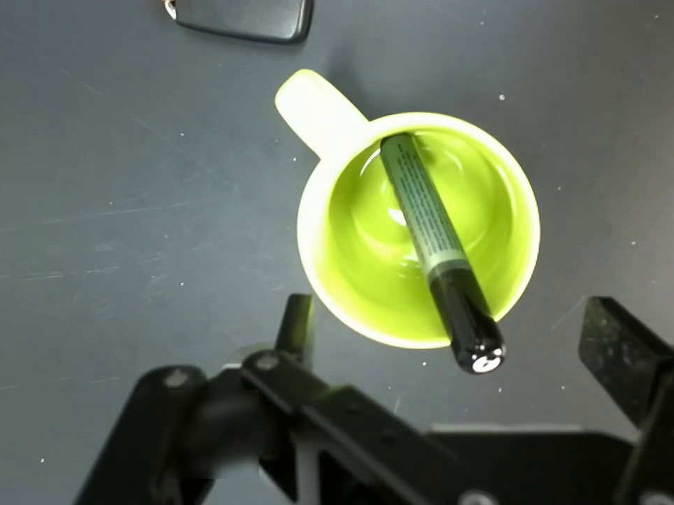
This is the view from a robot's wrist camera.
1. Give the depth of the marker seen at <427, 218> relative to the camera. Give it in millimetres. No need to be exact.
196
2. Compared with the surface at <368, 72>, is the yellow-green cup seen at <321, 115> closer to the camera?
Yes.
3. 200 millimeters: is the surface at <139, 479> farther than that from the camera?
No.
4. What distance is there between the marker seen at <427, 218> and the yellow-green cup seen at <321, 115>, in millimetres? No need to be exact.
62
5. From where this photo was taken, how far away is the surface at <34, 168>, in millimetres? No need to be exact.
314
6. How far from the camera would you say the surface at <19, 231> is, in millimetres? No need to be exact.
327
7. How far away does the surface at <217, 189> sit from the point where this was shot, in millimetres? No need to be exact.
295
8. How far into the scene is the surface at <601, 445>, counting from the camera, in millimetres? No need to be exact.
91
